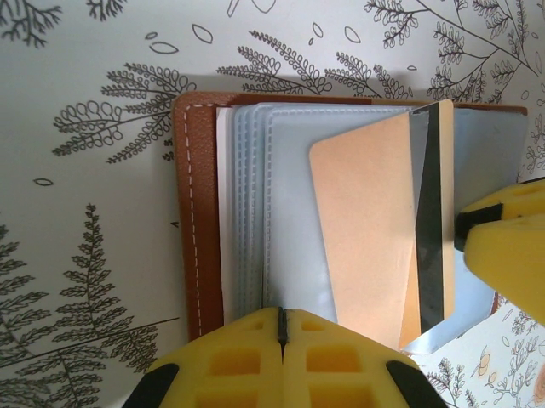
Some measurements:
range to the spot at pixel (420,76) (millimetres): 119
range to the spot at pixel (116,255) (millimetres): 79
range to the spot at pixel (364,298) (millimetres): 106
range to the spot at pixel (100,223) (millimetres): 76
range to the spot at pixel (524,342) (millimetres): 211
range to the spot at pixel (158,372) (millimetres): 61
